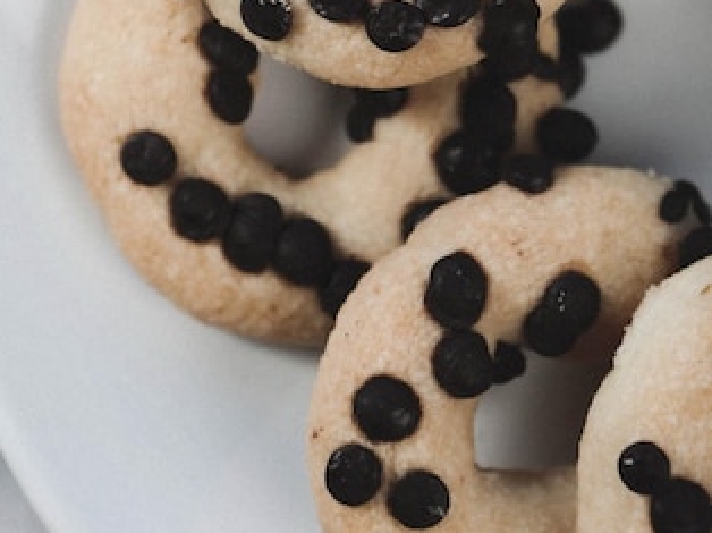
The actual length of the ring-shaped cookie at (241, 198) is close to 6.0 centimeters.
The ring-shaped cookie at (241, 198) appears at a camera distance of 33.4 centimeters.
